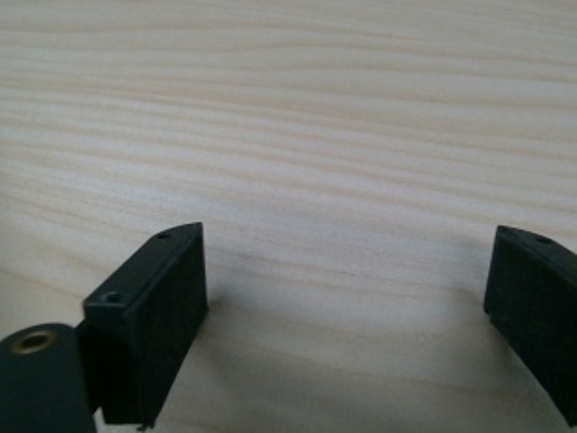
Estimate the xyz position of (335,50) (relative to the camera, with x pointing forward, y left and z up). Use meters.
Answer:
(0.153, -0.018, 0.063)

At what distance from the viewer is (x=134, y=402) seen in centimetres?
6.3

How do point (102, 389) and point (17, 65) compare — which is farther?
point (17, 65)

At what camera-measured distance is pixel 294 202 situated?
119 mm

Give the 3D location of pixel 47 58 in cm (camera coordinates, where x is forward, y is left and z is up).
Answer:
(15.6, 9.1, 6.0)

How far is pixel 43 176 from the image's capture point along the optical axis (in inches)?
5.02

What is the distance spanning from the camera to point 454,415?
89 millimetres

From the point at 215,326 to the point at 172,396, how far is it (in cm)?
1.8

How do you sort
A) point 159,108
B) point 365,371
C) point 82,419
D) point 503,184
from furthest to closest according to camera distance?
point 159,108 > point 503,184 > point 365,371 > point 82,419

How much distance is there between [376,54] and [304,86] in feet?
0.106

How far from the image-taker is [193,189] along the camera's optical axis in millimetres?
123

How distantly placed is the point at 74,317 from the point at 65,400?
0.211ft

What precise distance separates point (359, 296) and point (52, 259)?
8.4cm

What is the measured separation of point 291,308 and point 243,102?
75 mm

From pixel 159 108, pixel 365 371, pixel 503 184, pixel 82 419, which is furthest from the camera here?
pixel 159 108

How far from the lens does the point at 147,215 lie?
0.119 m

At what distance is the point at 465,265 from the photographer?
107 millimetres

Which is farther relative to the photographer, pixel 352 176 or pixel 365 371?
pixel 352 176

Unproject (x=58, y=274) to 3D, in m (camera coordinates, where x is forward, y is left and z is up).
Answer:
(0.111, 0.062, -0.016)

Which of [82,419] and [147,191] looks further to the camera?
[147,191]

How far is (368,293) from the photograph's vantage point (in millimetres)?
104

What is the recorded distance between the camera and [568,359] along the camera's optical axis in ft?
0.207
